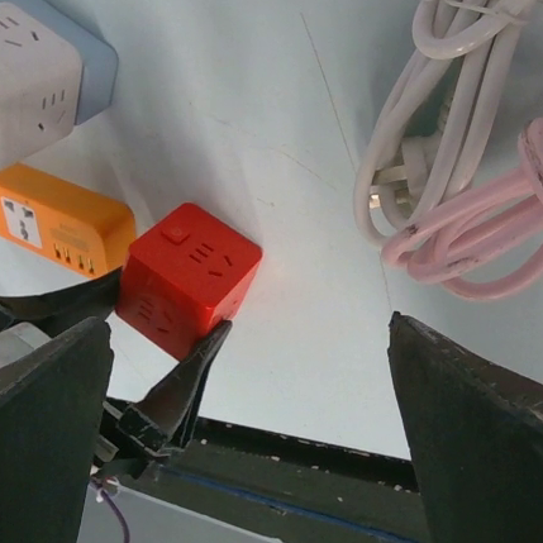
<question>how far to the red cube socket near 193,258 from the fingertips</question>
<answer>Roughly 164 mm</answer>
